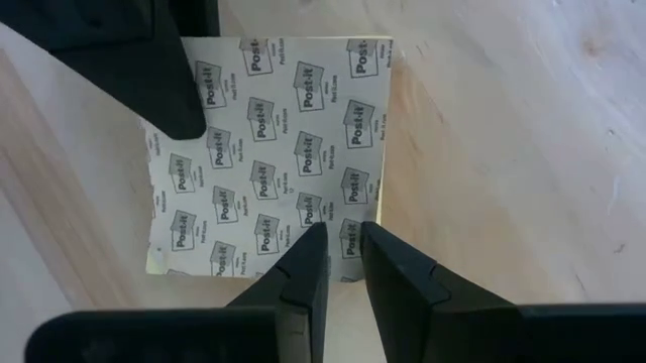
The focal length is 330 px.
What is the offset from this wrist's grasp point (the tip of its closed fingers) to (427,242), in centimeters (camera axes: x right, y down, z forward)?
(2.6, 0.3, 0.5)

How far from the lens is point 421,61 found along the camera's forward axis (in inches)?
4.50

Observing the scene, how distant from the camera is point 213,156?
100 mm

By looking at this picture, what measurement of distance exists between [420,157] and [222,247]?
0.07 m

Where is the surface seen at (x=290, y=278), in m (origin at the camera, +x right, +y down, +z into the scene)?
(-0.006, 0.020, 0.068)

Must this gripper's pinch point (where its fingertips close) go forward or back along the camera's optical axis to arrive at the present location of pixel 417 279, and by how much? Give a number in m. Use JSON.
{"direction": "back", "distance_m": 0.040}

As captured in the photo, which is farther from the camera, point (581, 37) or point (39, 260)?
point (39, 260)

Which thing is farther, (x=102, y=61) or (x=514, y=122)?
(x=514, y=122)

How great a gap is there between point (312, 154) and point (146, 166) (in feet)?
0.23

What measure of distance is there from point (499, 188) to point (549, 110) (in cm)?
3.1

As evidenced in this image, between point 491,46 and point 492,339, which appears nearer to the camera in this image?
point 492,339

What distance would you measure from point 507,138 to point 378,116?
49 mm

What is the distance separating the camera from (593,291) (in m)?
0.11

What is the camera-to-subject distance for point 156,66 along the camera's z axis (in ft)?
0.25

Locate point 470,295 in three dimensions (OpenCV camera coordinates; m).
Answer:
(0.029, 0.022, 0.063)

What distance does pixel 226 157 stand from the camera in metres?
0.10

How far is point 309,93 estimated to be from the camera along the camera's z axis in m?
0.09

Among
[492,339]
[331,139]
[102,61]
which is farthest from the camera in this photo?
[331,139]

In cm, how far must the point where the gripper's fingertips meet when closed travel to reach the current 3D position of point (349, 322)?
3.3

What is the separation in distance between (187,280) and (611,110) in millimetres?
160

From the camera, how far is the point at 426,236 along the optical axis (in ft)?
0.38

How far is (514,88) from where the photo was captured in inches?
4.35

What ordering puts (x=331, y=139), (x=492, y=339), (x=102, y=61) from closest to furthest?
(x=492, y=339) → (x=102, y=61) → (x=331, y=139)

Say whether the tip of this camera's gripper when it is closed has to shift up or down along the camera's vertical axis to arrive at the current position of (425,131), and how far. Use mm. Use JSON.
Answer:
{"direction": "up", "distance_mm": 36}

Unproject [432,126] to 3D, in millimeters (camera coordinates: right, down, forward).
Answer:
(39, -19, 114)

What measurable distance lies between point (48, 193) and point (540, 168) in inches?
7.31

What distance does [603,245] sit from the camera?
10.7 cm
